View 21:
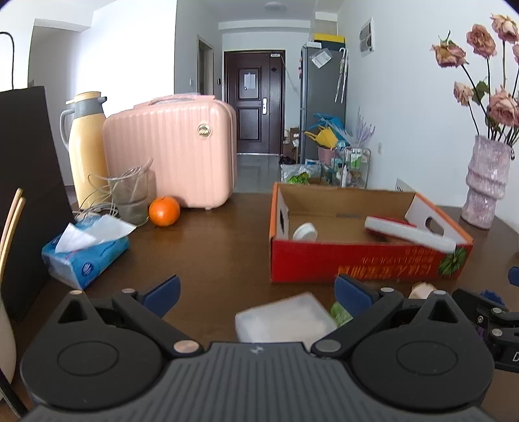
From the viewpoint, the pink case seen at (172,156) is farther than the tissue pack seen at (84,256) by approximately 7.5 inches.
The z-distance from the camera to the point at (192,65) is 109.3 inches.
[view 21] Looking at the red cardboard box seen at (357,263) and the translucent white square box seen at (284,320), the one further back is the red cardboard box.
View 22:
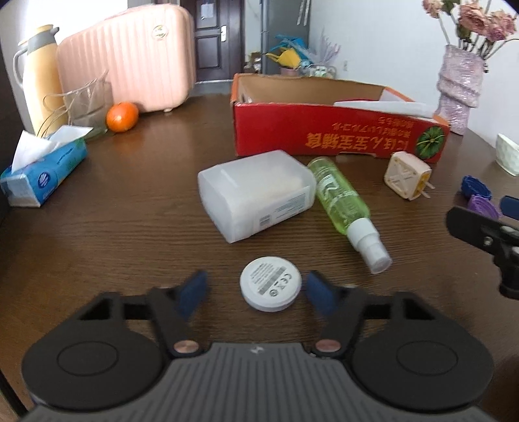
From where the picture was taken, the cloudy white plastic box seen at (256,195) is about 7.1 inches away.
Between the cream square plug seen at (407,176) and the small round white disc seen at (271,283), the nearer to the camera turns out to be the small round white disc.
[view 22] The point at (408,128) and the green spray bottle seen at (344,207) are 7.7 inches apart.
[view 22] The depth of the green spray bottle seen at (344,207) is 7.4 inches.
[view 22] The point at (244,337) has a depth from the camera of 5.4 inches.
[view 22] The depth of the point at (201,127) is 14.9 inches.
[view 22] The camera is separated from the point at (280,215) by 7.7 inches.
